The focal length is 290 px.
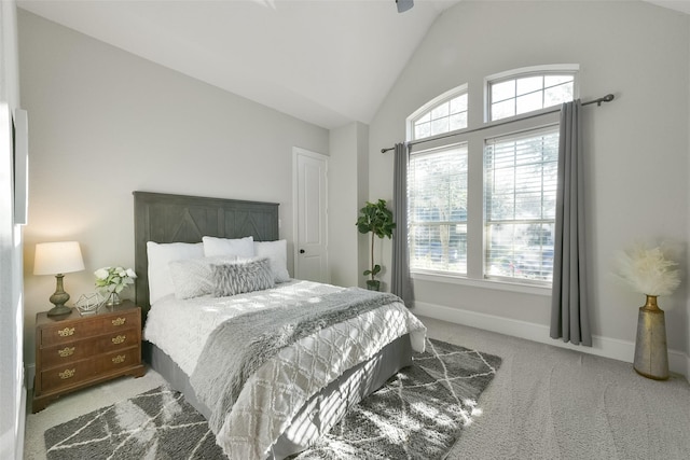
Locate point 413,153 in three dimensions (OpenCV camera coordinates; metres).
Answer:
(0.98, -1.09, 4.13)

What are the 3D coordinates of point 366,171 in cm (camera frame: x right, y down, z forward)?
(33, -92, 457)

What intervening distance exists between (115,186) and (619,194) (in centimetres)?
469

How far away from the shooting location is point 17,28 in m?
2.24

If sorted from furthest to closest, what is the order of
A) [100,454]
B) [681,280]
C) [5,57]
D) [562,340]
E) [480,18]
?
1. [480,18]
2. [562,340]
3. [681,280]
4. [100,454]
5. [5,57]

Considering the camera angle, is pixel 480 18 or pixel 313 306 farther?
pixel 480 18

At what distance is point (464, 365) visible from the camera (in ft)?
8.50

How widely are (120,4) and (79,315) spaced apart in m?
2.41

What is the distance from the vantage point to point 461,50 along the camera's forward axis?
3.68 metres

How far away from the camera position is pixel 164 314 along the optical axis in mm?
2320

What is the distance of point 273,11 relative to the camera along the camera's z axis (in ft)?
9.26

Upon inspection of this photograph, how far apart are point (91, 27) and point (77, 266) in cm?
203

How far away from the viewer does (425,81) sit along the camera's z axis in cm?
402

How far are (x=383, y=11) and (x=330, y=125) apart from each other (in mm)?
1647

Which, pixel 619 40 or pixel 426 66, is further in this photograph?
pixel 426 66

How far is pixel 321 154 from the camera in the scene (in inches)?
183

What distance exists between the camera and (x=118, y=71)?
2725 millimetres

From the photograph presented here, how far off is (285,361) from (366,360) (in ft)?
2.26

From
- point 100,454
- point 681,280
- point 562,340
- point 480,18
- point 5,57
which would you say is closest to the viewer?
point 5,57

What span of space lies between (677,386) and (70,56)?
5617 millimetres

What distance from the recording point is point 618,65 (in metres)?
2.69

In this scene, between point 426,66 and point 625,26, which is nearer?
point 625,26

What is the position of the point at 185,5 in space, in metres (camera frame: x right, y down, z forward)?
(-1.34, -1.89, 2.44)
